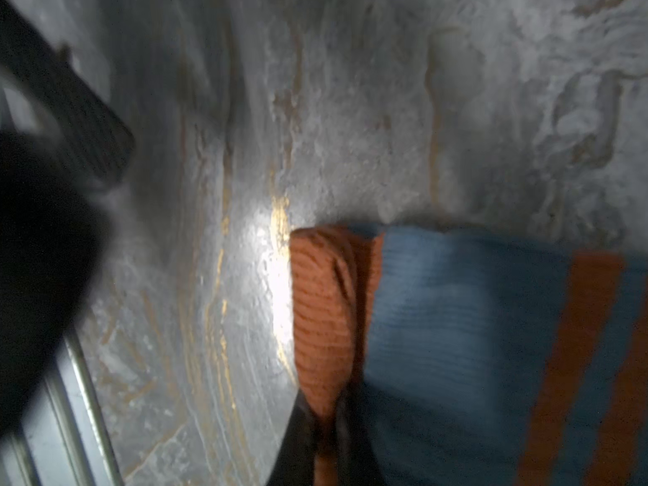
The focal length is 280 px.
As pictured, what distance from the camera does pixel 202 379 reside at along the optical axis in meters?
0.111

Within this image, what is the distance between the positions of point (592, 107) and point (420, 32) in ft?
0.176

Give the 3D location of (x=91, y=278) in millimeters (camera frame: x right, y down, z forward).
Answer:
(-95, 13, 116)

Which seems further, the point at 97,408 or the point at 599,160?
the point at 97,408

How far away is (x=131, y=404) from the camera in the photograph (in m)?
0.118

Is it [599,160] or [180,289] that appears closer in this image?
[599,160]

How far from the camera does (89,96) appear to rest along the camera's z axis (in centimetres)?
6.0

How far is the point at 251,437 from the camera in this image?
0.360 ft

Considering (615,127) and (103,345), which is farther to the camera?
(103,345)

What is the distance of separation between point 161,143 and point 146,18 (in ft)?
0.137

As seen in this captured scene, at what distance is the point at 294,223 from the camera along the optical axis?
99mm

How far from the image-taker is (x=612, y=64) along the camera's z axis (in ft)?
0.260

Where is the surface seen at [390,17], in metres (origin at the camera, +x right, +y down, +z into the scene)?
(0.021, -0.066, 0.087)

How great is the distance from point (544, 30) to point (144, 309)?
16.1cm

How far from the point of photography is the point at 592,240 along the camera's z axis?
84mm

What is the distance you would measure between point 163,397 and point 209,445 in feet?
0.084

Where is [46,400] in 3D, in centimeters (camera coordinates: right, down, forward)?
(-12.2, 6.5, 12.5)

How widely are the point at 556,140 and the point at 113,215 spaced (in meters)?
0.155

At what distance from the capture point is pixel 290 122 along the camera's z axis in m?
0.096

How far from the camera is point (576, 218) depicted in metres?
0.084

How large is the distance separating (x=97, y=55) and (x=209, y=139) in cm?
5.5
